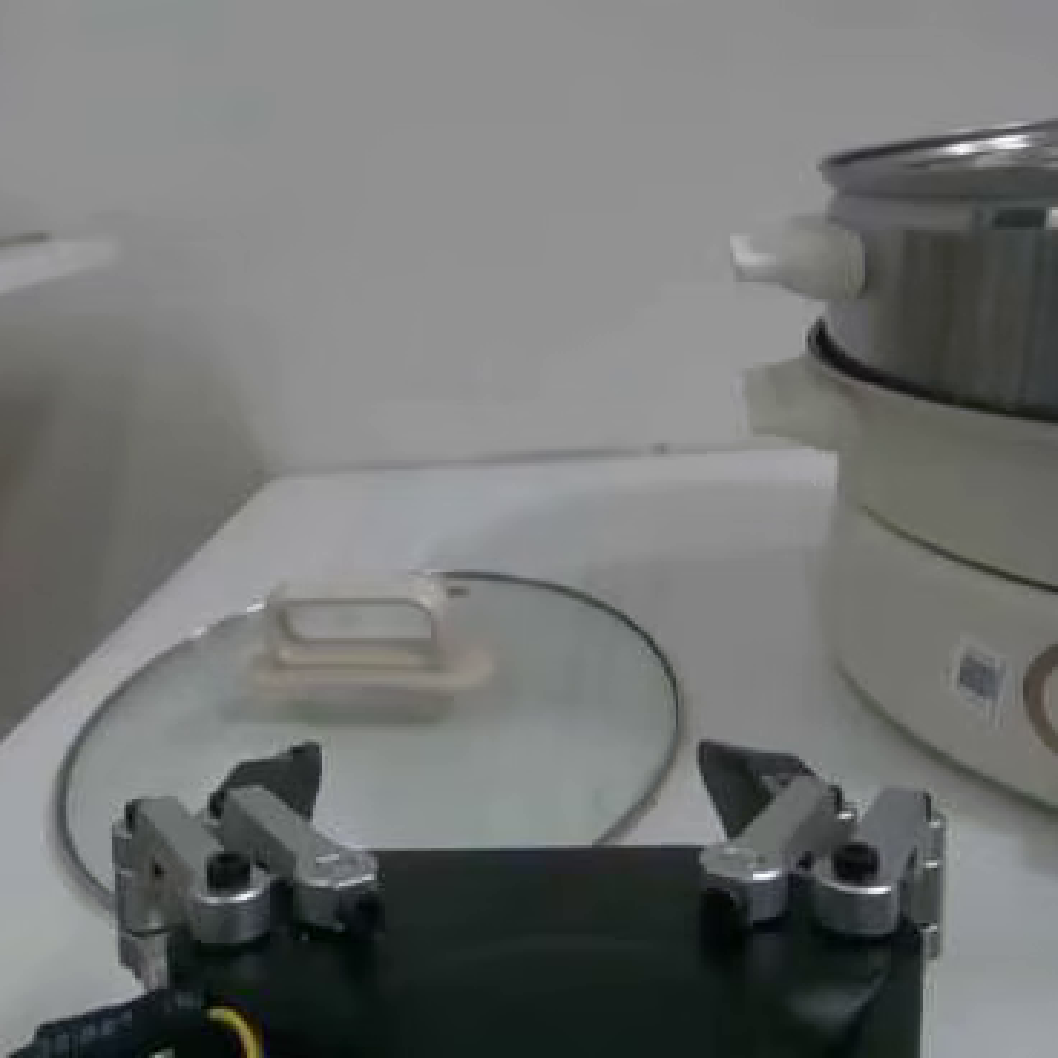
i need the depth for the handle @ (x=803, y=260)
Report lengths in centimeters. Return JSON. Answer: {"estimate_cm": 35.1}
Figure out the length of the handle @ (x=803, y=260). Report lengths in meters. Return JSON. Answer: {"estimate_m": 0.048}
